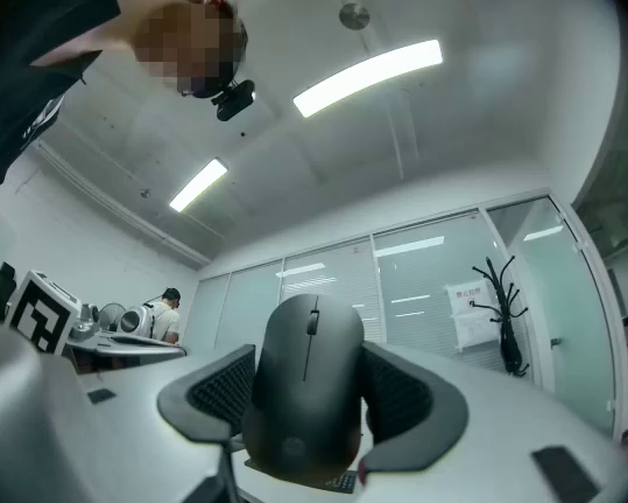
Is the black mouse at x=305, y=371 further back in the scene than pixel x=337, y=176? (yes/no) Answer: no
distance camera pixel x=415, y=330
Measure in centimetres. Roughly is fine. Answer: 112
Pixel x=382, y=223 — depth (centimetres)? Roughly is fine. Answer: 167
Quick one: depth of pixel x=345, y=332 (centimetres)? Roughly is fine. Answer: 10
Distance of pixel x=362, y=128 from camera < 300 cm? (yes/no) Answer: yes
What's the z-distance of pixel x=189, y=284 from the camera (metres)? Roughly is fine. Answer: 2.90
